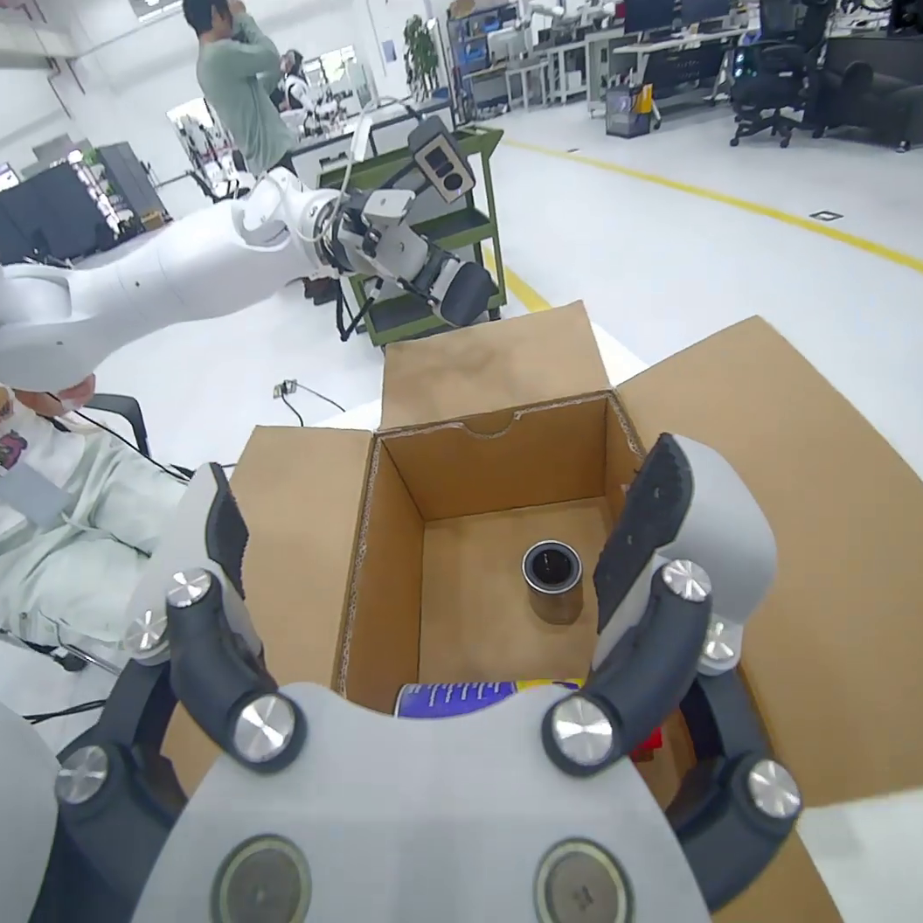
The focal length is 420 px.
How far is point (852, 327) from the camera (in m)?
1.526
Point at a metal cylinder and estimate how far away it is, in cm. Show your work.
Position in the image: (550, 565)
Edges: (551, 541), (554, 624)
Size in the image = √((554 - 551)² + (624 - 541)²) = 83 px
Physical size ≈ 7.9 cm
Distance = focal length × physical size / size in the image = 420 × 7.9 / 83 = 40.0 cm
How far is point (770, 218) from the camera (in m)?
2.236
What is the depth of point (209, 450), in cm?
186.7
